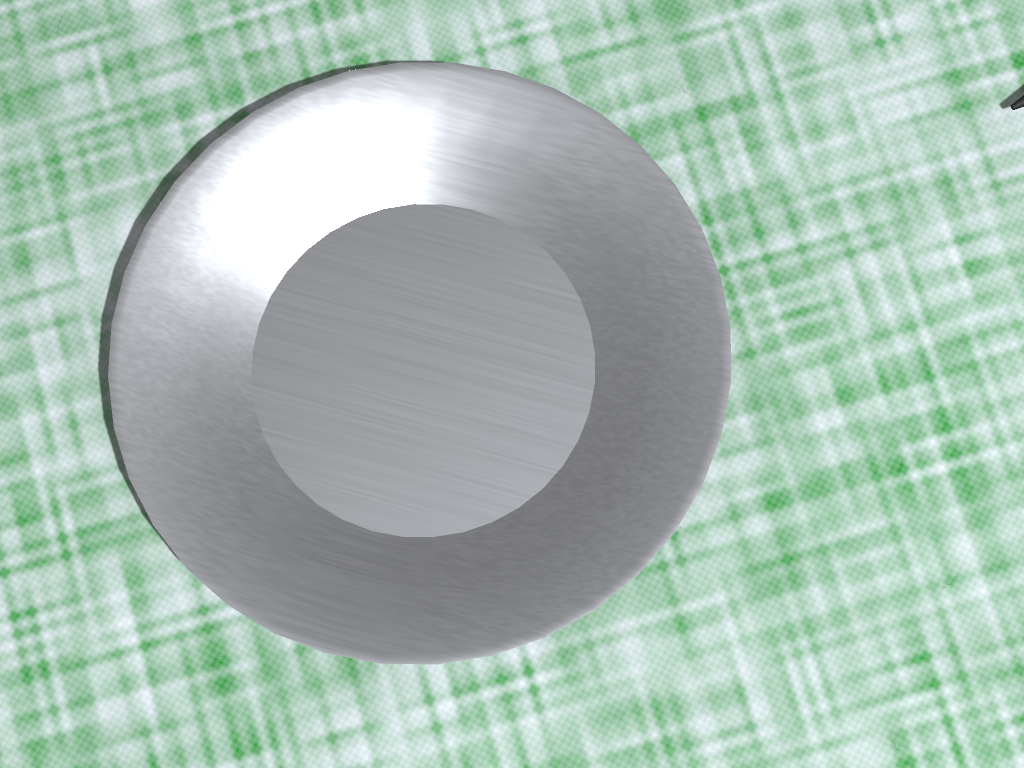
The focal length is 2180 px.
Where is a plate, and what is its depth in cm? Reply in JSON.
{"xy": [419, 363], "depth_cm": 64.1}
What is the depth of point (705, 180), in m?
0.656
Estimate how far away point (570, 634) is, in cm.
62.4
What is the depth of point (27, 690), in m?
0.626
